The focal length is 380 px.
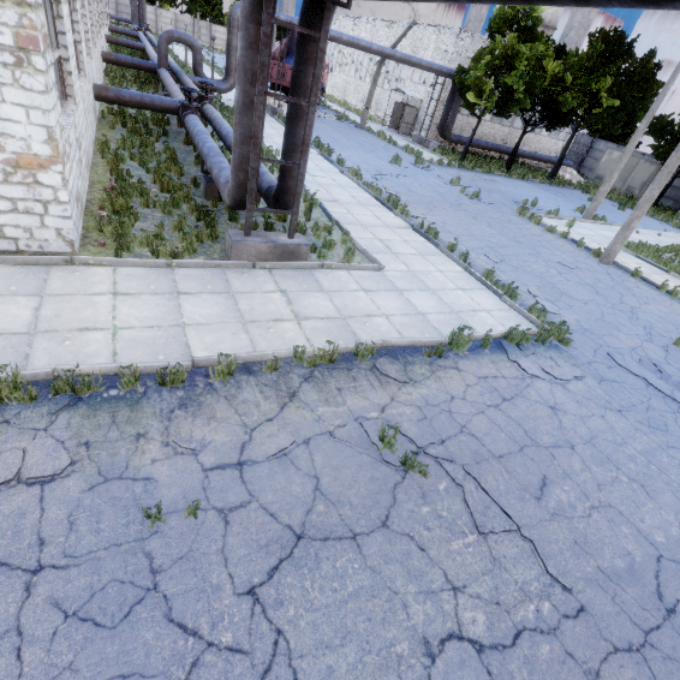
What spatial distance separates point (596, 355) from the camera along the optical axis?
29.6ft

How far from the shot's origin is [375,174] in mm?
18957

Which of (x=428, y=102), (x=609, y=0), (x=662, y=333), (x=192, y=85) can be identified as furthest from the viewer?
(x=428, y=102)

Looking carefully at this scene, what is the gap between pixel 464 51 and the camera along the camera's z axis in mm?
29955

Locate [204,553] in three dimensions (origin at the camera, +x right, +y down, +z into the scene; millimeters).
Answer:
(-1319, 2082, 3731)

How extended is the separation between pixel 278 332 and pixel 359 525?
365 cm

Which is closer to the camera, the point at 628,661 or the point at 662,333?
the point at 628,661

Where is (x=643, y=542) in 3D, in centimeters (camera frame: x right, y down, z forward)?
(401, 268, 502)

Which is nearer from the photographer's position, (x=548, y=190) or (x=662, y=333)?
(x=662, y=333)

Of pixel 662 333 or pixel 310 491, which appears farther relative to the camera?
pixel 662 333

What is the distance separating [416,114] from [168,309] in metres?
34.3

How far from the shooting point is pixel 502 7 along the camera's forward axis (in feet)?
78.1

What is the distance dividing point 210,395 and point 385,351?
3250 mm

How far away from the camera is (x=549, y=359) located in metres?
8.33

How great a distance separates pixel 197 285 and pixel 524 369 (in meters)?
6.63

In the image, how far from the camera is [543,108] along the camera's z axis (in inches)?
1091

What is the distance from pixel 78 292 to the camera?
6487 mm

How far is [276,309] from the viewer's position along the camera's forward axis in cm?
746

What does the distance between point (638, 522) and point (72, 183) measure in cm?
1108

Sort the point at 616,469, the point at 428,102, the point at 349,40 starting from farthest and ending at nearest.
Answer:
the point at 428,102 > the point at 349,40 > the point at 616,469

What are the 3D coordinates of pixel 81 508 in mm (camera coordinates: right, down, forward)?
(-2564, 1674, 3801)

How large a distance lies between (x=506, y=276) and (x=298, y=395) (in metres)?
8.82

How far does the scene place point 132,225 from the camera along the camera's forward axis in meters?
8.48
